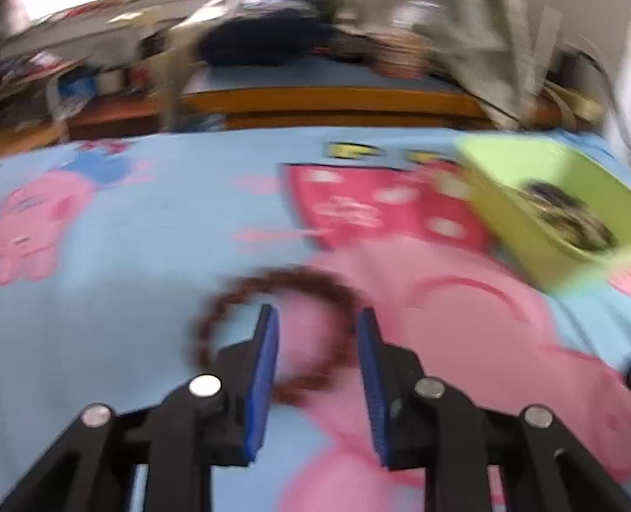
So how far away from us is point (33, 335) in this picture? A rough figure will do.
17 centimetres.
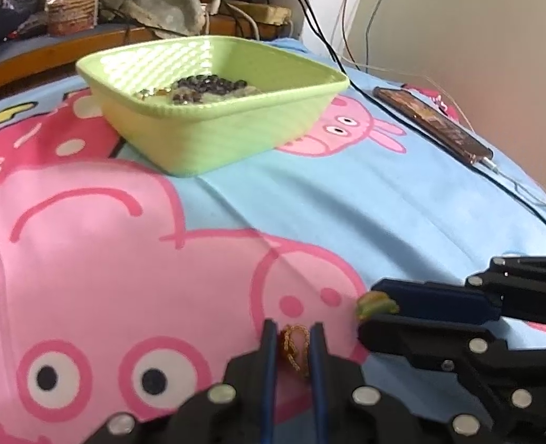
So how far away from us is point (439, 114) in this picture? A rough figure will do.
38 centimetres.
